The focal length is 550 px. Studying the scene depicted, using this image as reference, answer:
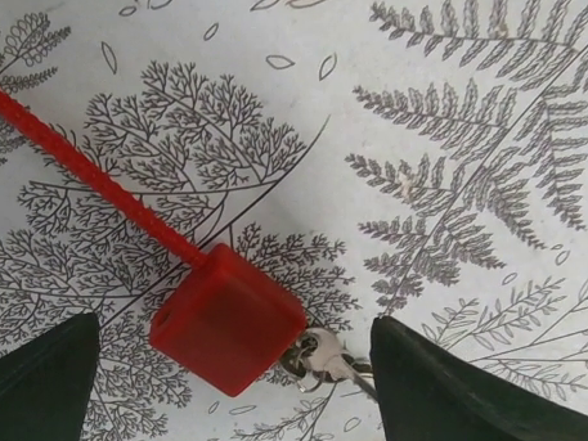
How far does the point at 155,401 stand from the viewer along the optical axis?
0.575 ft

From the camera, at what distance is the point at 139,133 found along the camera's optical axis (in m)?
0.142

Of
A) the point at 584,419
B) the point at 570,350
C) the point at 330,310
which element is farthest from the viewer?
the point at 570,350

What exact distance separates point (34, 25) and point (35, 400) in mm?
87

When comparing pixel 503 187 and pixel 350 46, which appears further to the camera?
pixel 503 187

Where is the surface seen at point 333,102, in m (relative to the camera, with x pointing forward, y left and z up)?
(0.147, -0.010, 0.031)

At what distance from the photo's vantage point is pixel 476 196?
16.4 cm

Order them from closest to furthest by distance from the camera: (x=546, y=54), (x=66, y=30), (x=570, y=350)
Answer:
(x=66, y=30) → (x=546, y=54) → (x=570, y=350)

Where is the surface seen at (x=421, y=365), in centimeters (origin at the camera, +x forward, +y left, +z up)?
(10.6, -2.4, -2.8)

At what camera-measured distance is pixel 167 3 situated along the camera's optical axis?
132 millimetres

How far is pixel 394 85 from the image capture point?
0.486 ft

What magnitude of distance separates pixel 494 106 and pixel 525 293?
0.062m

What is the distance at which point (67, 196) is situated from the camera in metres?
0.145

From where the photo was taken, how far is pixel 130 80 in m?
0.137

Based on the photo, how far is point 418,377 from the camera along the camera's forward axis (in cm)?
10.8

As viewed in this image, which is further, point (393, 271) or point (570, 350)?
point (570, 350)

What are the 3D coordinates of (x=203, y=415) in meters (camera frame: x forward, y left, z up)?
(0.180, 0.030, -0.066)

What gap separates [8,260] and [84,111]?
0.049 m

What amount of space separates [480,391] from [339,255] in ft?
0.251

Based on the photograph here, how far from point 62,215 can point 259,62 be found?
0.219 feet

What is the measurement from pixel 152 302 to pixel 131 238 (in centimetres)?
2.2

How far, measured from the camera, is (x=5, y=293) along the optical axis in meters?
0.153

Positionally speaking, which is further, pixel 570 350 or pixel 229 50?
pixel 570 350
